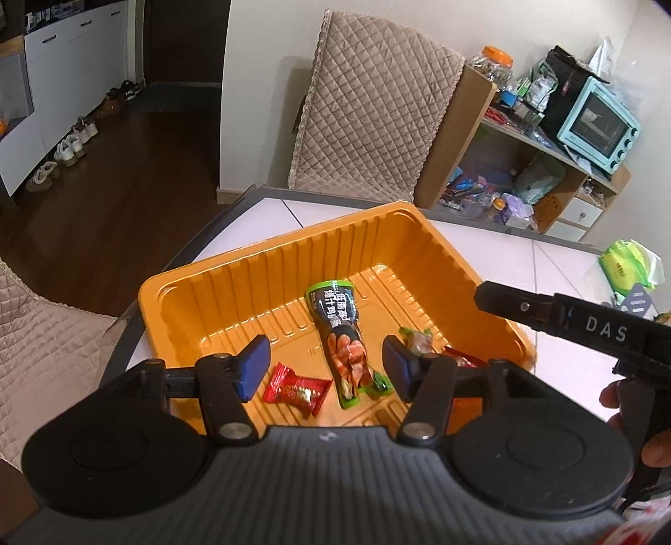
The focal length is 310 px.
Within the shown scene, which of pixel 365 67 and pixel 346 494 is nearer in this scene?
pixel 346 494

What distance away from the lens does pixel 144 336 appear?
0.24 meters

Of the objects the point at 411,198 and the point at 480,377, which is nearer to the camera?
the point at 480,377

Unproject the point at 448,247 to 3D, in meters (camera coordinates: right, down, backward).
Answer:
(0.120, -0.018, -0.294)

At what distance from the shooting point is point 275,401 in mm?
228

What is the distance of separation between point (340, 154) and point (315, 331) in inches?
31.42

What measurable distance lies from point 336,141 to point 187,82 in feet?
7.07

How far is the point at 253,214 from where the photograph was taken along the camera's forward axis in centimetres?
36.1

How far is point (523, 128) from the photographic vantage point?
2.539 ft

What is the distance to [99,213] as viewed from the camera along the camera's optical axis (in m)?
1.21

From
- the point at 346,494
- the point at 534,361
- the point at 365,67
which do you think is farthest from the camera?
the point at 365,67

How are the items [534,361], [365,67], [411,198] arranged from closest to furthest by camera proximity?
[534,361] < [365,67] < [411,198]

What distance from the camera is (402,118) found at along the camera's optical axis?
870mm

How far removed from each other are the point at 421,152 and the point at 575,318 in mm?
949

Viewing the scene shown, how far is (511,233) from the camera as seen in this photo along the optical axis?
1.538ft

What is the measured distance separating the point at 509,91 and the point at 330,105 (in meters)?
0.68

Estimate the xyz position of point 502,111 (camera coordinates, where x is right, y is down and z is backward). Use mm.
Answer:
(576, -506, -822)

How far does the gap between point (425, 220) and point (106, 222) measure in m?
1.44

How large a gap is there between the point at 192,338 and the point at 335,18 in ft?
2.77

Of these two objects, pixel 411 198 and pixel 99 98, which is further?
pixel 99 98

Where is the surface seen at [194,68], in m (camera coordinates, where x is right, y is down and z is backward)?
(-1.127, -1.661, -2.097)

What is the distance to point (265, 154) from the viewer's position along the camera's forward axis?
1250 mm

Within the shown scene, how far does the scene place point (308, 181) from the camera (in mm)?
1012
